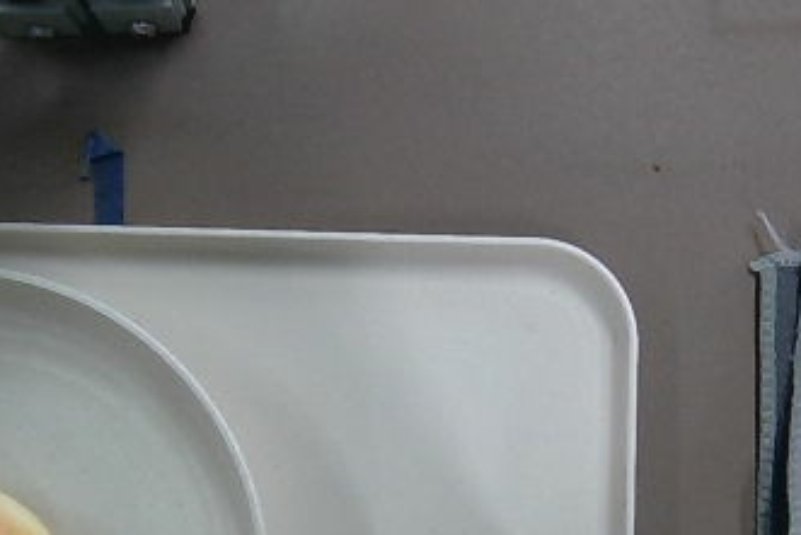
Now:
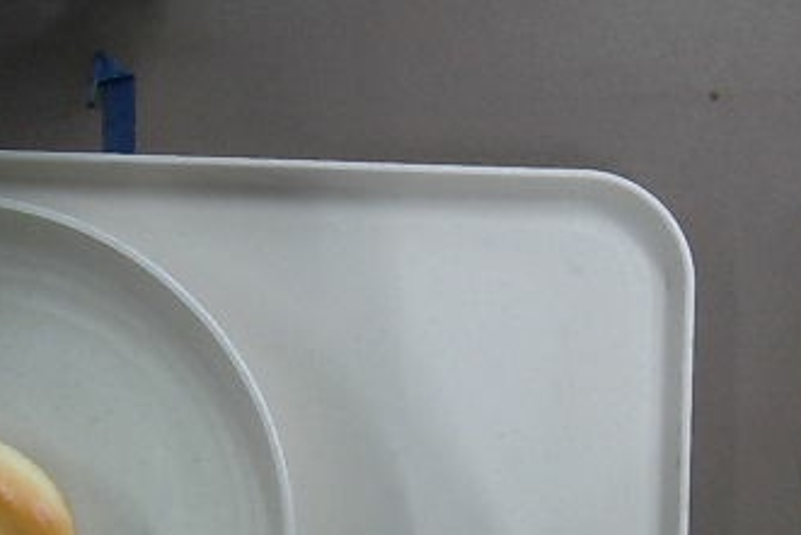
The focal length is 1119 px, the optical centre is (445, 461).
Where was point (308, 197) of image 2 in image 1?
[282, 263]
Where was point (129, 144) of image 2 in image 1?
[118, 215]
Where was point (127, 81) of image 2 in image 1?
[116, 157]
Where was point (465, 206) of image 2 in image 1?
[427, 271]
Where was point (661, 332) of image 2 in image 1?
[608, 385]
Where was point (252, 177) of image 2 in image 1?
[231, 246]
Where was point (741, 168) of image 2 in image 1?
[681, 234]
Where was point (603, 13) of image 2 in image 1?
[553, 93]
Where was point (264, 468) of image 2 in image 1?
[242, 514]
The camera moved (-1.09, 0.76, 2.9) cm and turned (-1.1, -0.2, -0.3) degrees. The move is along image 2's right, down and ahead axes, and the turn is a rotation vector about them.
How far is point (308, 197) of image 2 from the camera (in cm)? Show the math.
Same point in image 1: (282, 263)
Lens distortion: small
Without the rotation = (282, 263) rotated by (1.1, 0.2, 0.3) degrees = (287, 240)
Parallax in y = 240 - 197 = 43 px
Pixels from centre = 240 - 461 = -221 px
Depth = (focal length · move down - pixels from centre · move ahead) / parallax = (1119 · 0.76 - (-221) · 2.9) / 43 = (850.44 - (-640.9)) / 43 = 1491.34 / 43 = 34.7 cm
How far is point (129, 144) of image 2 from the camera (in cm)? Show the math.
Same point in image 1: (118, 215)
Lens distortion: small
Without the rotation = (118, 215) rotated by (1.1, 0.2, 0.3) degrees = (122, 191)
Parallax in y = 191 - 144 = 47 px
Pixels from centre = 191 - 461 = -270 px
Depth = (focal length · move down - pixels from centre · move ahead) / parallax = (1119 · 0.76 - (-270) · 2.9) / 47 = (850.44 - (-783)) / 47 = 1633.44 / 47 = 34.8 cm
